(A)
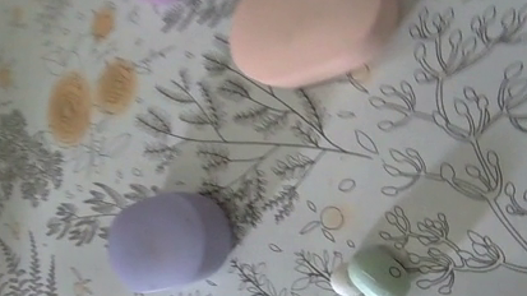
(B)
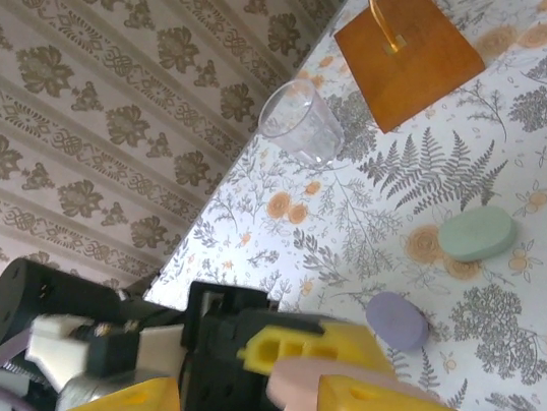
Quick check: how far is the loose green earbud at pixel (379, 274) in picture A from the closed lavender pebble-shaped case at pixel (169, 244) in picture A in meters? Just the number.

0.083

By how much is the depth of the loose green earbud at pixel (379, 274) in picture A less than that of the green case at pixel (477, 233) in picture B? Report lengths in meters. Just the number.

0.176

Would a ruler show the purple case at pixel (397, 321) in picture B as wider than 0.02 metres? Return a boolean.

true

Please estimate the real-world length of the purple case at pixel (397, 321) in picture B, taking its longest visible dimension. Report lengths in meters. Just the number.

0.061

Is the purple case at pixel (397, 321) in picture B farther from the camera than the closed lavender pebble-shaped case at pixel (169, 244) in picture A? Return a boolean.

true

